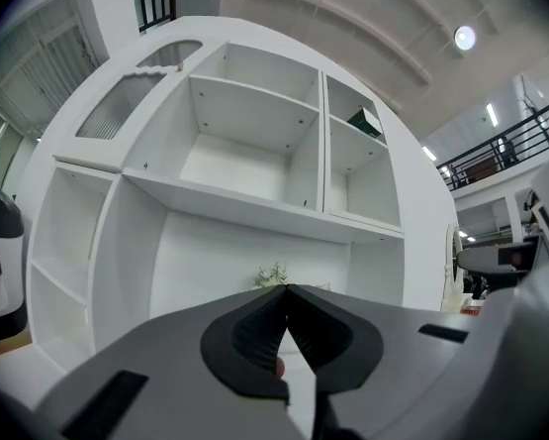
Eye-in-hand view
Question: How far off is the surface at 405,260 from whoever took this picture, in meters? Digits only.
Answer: 0.326

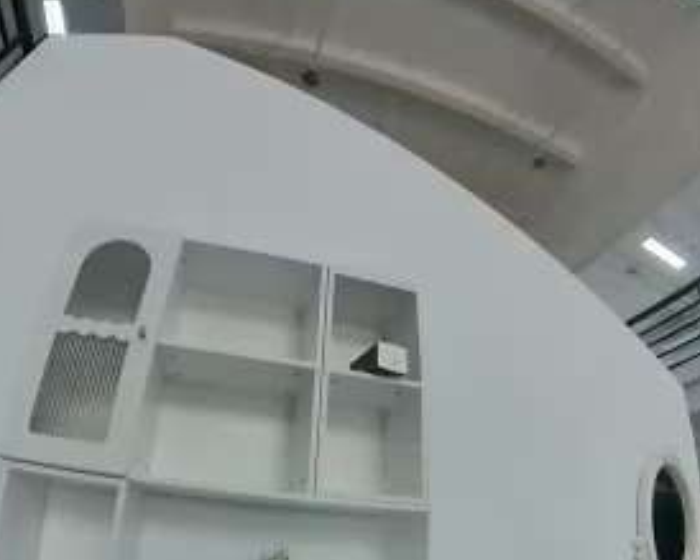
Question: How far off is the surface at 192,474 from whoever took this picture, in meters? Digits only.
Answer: 0.863

